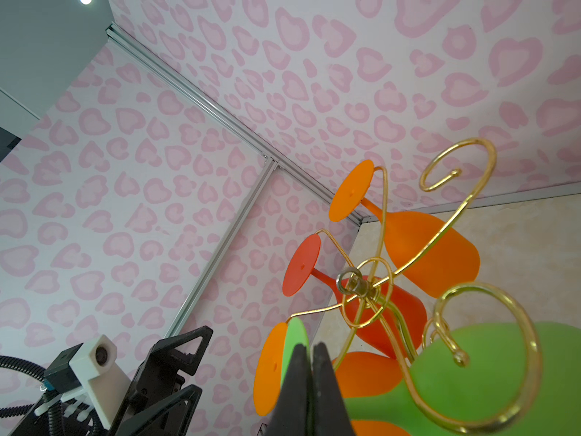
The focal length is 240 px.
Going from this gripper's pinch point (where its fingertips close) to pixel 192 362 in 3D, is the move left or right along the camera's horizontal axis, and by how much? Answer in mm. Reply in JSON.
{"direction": "left", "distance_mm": 141}

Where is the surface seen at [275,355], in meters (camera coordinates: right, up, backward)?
(-0.015, -0.130, -0.247)

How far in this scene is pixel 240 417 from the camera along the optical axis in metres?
0.778

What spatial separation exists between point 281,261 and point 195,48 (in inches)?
24.69

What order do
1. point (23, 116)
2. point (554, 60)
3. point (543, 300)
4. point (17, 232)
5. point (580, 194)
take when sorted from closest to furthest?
1. point (554, 60)
2. point (543, 300)
3. point (580, 194)
4. point (17, 232)
5. point (23, 116)

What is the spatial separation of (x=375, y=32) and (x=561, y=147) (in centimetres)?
34.0

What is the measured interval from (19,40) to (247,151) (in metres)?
1.968

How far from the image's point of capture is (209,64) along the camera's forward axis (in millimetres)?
660

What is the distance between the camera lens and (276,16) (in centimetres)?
45.1

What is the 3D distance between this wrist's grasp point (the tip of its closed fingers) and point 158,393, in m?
0.318

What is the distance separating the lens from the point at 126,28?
713mm

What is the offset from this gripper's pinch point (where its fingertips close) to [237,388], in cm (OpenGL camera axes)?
(-17.2, -45.4, -68.9)

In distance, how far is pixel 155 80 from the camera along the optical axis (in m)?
0.767

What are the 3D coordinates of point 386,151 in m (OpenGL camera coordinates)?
(0.233, 0.150, -0.578)

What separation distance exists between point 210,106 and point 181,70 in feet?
0.369

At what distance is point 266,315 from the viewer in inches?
32.66

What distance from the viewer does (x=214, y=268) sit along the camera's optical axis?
0.750m

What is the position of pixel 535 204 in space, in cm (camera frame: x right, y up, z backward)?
(44.0, 2.4, -40.8)

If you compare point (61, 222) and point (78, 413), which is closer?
point (78, 413)

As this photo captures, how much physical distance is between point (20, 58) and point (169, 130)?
1.874 meters

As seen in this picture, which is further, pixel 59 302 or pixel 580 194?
pixel 59 302

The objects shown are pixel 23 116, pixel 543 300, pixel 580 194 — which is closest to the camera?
pixel 543 300

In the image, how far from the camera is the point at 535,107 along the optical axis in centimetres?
33.5

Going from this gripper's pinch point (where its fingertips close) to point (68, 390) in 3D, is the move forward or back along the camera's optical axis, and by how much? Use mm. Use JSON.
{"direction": "forward", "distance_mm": 172}

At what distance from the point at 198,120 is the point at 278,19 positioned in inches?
17.42

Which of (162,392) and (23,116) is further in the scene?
(23,116)

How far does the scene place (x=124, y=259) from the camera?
715mm
